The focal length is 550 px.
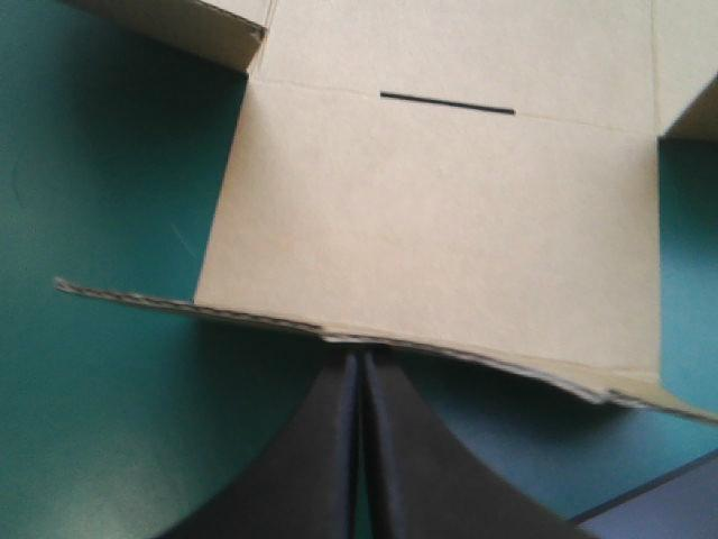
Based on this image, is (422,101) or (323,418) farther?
(422,101)

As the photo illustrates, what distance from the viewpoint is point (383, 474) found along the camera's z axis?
0.242 feet

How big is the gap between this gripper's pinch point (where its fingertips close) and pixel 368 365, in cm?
1.7

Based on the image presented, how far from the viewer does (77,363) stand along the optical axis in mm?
217

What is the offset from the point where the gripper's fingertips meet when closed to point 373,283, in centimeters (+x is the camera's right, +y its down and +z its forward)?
(0.5, -1.6, 9.1)

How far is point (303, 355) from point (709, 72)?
0.222 meters

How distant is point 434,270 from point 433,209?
2.5 centimetres

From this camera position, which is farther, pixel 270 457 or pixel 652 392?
pixel 652 392

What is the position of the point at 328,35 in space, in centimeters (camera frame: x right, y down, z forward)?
(-1.2, -9.8, 26.4)

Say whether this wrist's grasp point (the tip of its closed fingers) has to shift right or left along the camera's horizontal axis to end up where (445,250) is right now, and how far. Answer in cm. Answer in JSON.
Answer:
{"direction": "right", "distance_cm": 3.4}

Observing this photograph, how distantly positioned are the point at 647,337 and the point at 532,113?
0.328ft

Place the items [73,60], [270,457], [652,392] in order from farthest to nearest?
[73,60]
[652,392]
[270,457]

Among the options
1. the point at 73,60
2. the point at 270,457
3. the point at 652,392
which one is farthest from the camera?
the point at 73,60

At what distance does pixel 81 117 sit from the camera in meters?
0.251

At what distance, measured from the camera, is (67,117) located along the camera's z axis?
0.252 m

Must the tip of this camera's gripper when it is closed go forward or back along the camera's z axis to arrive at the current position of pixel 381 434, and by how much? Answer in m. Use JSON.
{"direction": "back", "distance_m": 0.037}

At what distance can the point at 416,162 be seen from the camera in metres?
0.229

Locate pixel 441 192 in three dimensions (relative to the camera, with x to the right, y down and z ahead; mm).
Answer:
(35, -20, 223)

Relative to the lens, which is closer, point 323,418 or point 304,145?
point 323,418

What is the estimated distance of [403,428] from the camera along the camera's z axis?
83 mm

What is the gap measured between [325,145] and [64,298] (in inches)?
4.82

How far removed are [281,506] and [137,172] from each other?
20.7 cm

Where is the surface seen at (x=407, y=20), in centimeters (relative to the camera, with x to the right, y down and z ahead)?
(2.5, -10.5, 26.6)

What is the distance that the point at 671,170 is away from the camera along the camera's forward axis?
0.240m

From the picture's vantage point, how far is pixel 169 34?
0.805 ft

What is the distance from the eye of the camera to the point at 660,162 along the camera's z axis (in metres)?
0.235

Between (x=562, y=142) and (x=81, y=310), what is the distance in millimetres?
208
